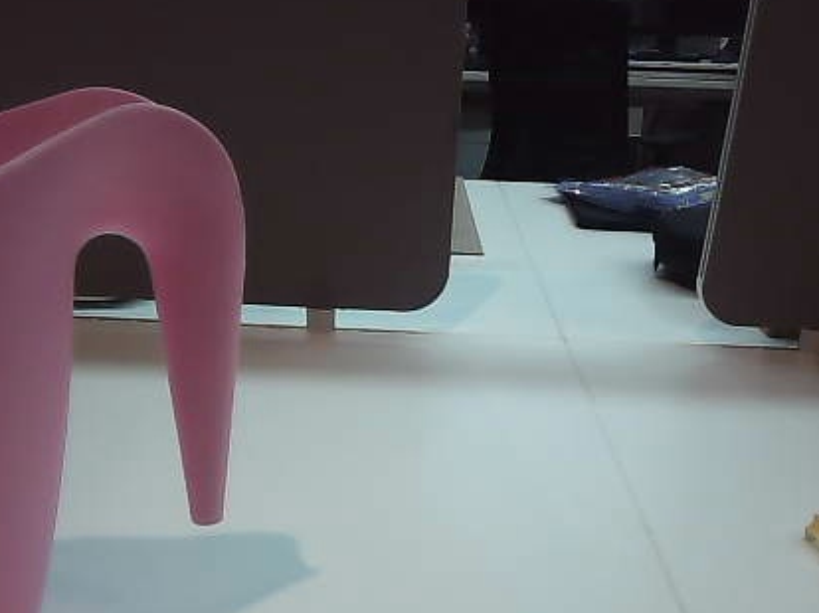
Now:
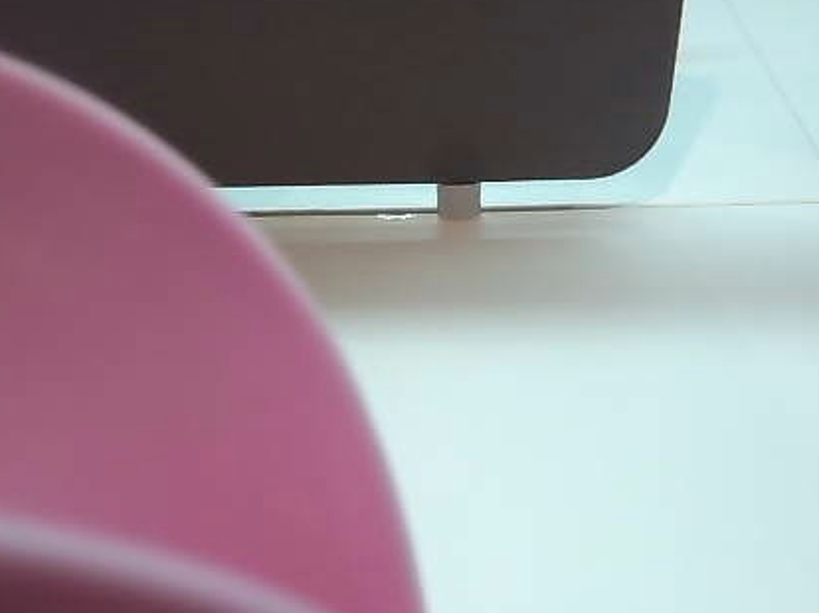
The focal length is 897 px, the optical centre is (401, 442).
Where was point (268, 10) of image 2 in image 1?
hidden
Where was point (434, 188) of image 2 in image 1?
[304, 311]
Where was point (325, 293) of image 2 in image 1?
hidden
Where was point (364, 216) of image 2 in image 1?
[256, 327]
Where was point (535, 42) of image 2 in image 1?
[366, 223]
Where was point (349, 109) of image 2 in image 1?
[250, 254]
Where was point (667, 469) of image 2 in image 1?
[422, 441]
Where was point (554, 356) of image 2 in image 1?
[367, 394]
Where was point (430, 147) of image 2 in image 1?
[301, 282]
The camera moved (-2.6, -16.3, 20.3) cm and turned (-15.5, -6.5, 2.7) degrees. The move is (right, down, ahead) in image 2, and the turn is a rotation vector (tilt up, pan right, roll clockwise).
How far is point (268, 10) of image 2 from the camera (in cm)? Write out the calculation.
Match in image 1: hidden, so can't triangulate
Estimated depth ≈ 41.4 cm
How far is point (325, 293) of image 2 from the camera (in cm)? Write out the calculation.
Match in image 1: hidden, so can't triangulate
Estimated depth ≈ 43.8 cm
